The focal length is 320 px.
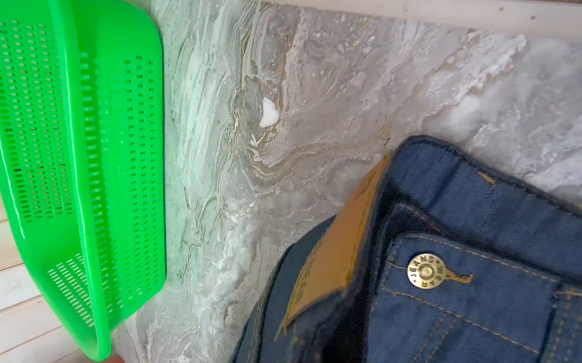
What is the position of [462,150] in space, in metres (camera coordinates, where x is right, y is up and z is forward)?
(0.090, 0.015, 0.168)

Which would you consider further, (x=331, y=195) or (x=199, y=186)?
(x=199, y=186)

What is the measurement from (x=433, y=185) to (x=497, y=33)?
0.243 ft

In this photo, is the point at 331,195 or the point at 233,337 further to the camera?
the point at 233,337

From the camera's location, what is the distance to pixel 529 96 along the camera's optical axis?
0.148 metres

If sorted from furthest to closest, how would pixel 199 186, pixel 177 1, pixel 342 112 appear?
pixel 199 186, pixel 177 1, pixel 342 112

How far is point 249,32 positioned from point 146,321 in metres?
0.427

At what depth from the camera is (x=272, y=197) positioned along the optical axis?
259mm

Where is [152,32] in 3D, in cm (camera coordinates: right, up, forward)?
(-12.4, 12.5, 29.2)

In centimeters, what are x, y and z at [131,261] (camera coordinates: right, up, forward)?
(-16.7, -7.9, 32.9)

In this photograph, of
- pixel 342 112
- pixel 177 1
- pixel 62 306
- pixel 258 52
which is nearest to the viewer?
pixel 342 112

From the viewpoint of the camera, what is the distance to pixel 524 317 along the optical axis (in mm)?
164

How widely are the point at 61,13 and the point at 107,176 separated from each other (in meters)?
0.118

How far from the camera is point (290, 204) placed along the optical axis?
0.818ft

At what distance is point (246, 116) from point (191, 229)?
14.7cm

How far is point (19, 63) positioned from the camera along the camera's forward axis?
1.257 feet

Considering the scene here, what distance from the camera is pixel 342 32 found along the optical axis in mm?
195

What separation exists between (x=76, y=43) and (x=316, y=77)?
161 millimetres

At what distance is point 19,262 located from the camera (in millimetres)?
466

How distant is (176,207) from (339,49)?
24.2 centimetres

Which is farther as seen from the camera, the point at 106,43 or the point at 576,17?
the point at 106,43

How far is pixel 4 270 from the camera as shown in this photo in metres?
0.455

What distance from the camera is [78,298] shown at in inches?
15.78
